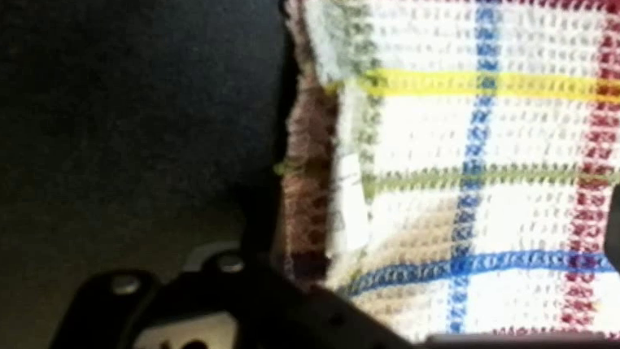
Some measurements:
What is the distance between the camera and point column 487, row 163? I need it in m.
0.183m
What is the distance between the camera and the small white tag at column 347, row 206? I need it in m.
0.160m
What is the distance between the camera and point column 234, row 85? I need it in m.
0.156m
What is the distance between the camera and point column 568, row 326? I need it in m.
0.200m
What is the distance between the camera and point column 523, row 253? I need it in m.
0.193m
What is the distance between the camera and point column 260, row 67? I need it in m.
0.157m
